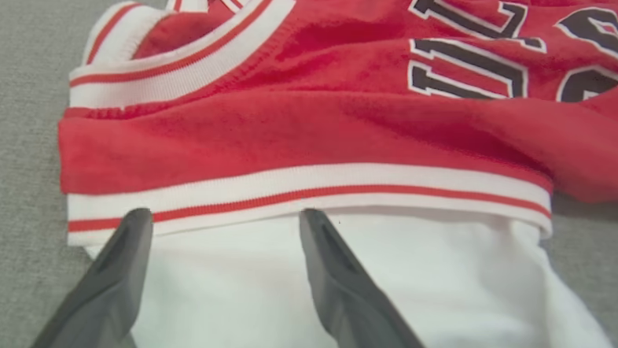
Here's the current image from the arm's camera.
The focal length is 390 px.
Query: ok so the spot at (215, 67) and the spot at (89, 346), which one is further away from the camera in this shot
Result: spot at (215, 67)
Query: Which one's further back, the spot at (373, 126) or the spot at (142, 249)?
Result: spot at (373, 126)
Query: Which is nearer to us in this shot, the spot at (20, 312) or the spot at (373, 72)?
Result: spot at (20, 312)
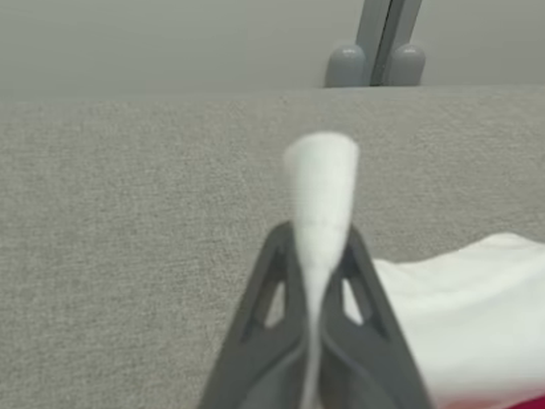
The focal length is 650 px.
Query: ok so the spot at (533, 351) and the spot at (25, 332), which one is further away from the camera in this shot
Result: spot at (25, 332)
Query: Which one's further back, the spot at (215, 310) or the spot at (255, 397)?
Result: spot at (215, 310)
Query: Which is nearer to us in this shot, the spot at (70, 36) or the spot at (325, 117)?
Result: spot at (325, 117)
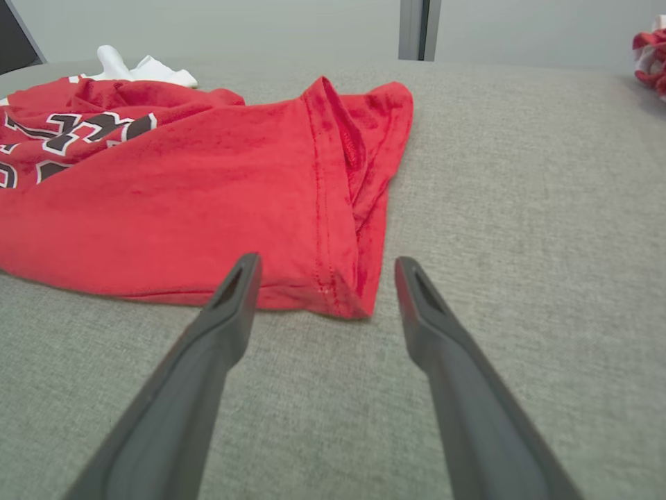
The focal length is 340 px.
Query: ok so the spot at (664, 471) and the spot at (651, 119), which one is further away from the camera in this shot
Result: spot at (651, 119)
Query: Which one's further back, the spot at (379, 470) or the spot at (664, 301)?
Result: spot at (664, 301)
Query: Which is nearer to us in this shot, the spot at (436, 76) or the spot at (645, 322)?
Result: spot at (645, 322)
